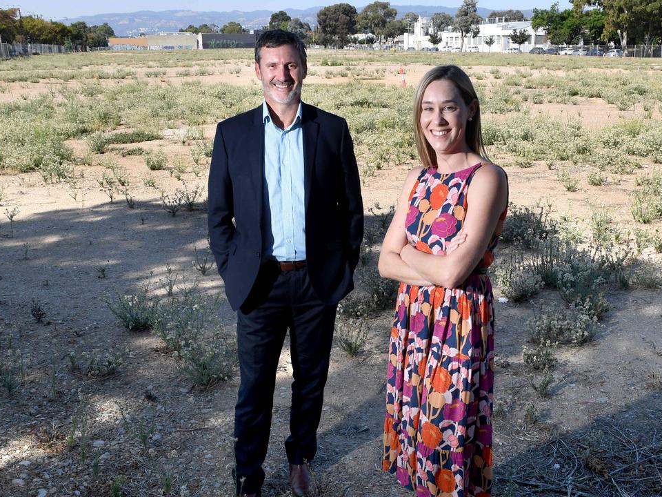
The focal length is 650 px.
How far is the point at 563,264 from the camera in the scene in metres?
6.42

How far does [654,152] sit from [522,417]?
998 cm

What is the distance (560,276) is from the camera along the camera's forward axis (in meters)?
6.11

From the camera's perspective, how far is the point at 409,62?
48.6 meters

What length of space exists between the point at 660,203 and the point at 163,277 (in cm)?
637

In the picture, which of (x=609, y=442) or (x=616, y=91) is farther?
(x=616, y=91)

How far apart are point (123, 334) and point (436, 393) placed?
3.76 meters

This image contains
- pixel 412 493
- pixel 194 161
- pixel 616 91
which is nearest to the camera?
pixel 412 493

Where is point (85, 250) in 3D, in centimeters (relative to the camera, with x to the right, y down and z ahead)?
(-285, 2, 776)

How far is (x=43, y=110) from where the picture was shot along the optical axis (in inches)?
753

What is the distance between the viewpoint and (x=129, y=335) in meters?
5.59

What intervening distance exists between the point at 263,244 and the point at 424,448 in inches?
45.4

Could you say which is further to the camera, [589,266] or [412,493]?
[589,266]

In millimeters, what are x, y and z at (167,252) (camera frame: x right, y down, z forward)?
(-1886, 44, 7658)

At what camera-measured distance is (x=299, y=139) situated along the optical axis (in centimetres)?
307

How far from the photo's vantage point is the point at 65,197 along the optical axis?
33.3ft

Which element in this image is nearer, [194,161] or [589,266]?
[589,266]

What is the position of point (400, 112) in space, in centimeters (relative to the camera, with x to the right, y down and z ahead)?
(188, -366, 1755)

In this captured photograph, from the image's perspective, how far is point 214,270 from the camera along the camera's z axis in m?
7.05

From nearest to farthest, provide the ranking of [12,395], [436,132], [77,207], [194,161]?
[436,132]
[12,395]
[77,207]
[194,161]

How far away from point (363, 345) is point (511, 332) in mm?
1298

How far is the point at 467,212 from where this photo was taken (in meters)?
2.50

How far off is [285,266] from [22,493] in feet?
6.40
